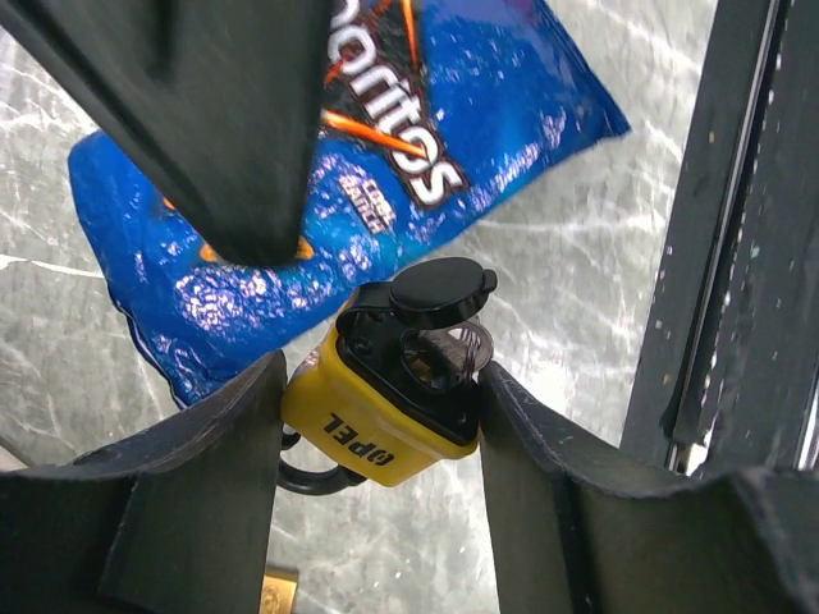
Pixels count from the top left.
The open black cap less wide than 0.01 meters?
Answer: No.
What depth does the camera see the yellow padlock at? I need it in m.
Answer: 0.12 meters.
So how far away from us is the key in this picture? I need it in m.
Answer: 0.12 meters.
